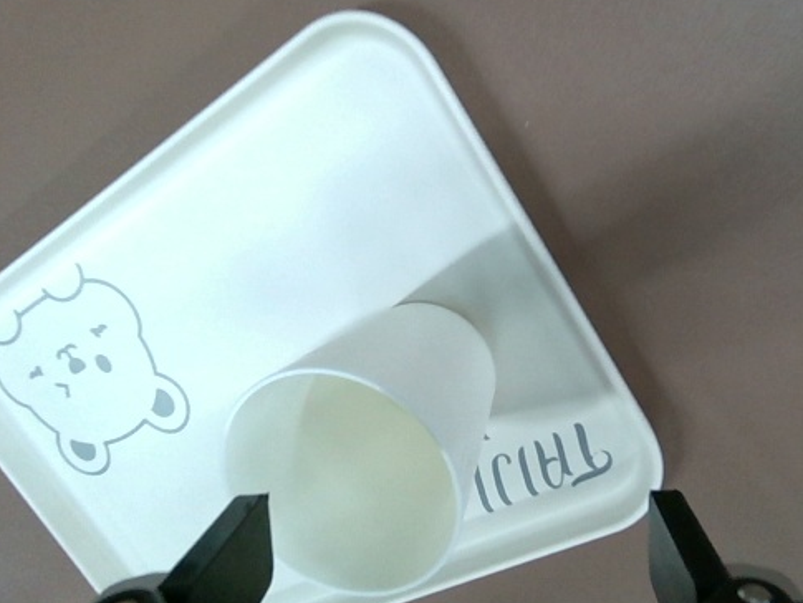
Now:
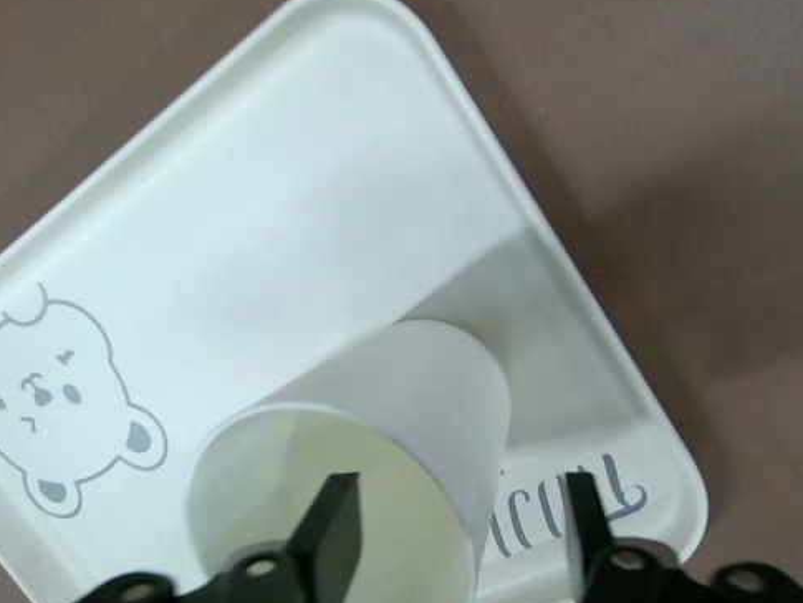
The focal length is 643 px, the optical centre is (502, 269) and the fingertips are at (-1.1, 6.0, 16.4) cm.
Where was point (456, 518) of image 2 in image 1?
[448, 475]
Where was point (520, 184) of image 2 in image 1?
[507, 189]
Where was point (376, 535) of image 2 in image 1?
[376, 485]
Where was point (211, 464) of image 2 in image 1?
[242, 421]
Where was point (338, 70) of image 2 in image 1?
[350, 85]
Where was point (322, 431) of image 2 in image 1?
[335, 394]
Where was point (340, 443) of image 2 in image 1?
[351, 404]
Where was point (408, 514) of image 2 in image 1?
[404, 470]
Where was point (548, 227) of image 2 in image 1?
[531, 226]
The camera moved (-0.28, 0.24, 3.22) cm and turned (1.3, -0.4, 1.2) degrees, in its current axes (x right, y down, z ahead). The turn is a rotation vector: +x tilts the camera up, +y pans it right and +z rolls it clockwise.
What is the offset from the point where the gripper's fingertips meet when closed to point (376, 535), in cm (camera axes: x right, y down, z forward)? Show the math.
Same point in image 1: (376, 485)
Lens distortion: small
Corrected for the turn = (376, 485) rotated by (-1.3, 0.4, -1.2) degrees = (384, 504)
Disparity in y = 504 − 535 = -31 px
Pixels from centre = 504 − 269 = 235 px
Depth = (focal length × move down − pixels from centre × move ahead) / disparity = (643 × 0.24 − 235 × 3.22) / (-31) = (154.32 − 756.7) / (-31) = -602.38 / (-31) = 19.4 cm
Right of the camera = (x − centre x) × depth / focal length = (376 − 502) × 19.4 / 643 = -3.8 cm
Down from the camera = (y − centre y) × depth / focal length = (535 − 269) × 19.4 / 643 = 8.0 cm
From the fingertips = (right, down, depth) − fingertips = (-3.8, 8.0, 19.4) − (-1.1, 6.0, 16.4) = (-2.7, 2.0, 3.0) cm
Between the fingers? no
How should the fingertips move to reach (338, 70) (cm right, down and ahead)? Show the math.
Same point in image 1: (350, 85)
Lens distortion: small
Corrected for the turn = (350, 85) rotated by (-1.3, 0.4, -1.2) degrees = (352, 104)
Disparity in y = 104 − 70 = 34 px
Pixels from centre = 104 − 269 = -165 px
Depth = (focal length × move down − pixels from centre × move ahead) / disparity = (643 × 0.24 − (-165) × 3.22) / 34 = (154.32 − (-531.3)) / 34 = 685.62 / 34 = 20.2 cm
Right of the camera = (x − centre x) × depth / focal length = (338 − 502) × 20.2 / 643 = -5.2 cm
Down from the camera = (y − centre y) × depth / focal length = (70 − 269) × 20.2 / 643 = -6.3 cm
From the fingertips = (right, down, depth) − fingertips = (-5.2, -6.3, 20.2) − (-1.1, 6.0, 16.4) = (-4.1, -12.3, 3.8) cm
Between the fingers? no
